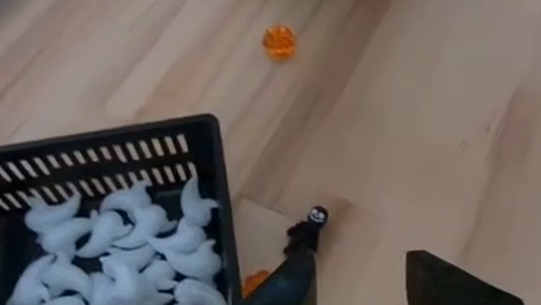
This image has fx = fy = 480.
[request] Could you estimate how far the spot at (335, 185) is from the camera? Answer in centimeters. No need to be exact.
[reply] About 30 centimeters from the camera.
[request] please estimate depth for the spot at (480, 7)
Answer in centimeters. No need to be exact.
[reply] The spot at (480, 7) sits about 37 centimeters away.
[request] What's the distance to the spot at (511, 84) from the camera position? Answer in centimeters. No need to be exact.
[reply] Roughly 33 centimeters from the viewpoint.
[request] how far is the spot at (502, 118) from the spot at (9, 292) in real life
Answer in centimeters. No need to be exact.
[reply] I get 32 centimeters.
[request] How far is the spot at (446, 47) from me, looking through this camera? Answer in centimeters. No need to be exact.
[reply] 35 centimeters or so.
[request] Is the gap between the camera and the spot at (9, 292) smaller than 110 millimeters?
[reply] no
